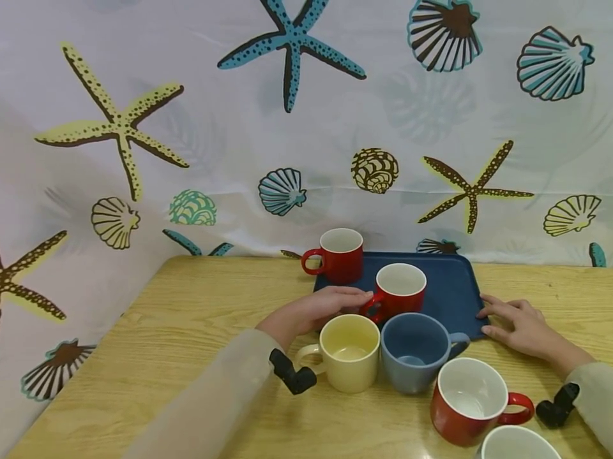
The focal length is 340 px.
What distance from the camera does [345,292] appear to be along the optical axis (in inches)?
20.17

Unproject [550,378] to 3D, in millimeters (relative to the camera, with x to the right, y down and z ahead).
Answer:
(353, 243, 443)

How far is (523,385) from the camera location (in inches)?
17.18

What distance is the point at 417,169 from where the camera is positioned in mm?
548

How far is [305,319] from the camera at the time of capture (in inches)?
18.19

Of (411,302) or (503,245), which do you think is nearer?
(411,302)

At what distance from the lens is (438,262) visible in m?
0.657

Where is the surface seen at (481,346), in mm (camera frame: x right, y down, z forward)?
(281, 212, 509)

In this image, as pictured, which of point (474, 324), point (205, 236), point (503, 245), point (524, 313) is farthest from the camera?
point (205, 236)

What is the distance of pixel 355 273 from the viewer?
0.655 m

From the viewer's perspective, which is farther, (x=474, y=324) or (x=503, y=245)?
(x=503, y=245)

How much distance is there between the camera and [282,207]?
65.4cm

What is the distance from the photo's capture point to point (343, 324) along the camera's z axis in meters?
0.463

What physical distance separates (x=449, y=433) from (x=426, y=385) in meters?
0.065

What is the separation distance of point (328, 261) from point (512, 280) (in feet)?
1.188

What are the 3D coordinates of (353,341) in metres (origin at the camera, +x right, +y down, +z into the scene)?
(0.068, 0.180, 0.485)

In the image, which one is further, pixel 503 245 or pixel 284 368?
pixel 503 245

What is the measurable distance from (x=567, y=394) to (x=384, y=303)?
0.269 meters

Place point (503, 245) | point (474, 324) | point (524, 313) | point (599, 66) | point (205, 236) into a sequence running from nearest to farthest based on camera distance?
point (599, 66)
point (524, 313)
point (474, 324)
point (503, 245)
point (205, 236)

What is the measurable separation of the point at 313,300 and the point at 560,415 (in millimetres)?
352

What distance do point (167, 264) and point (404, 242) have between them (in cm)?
50.1

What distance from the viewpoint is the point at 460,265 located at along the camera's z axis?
642 mm

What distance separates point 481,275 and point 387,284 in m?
0.251
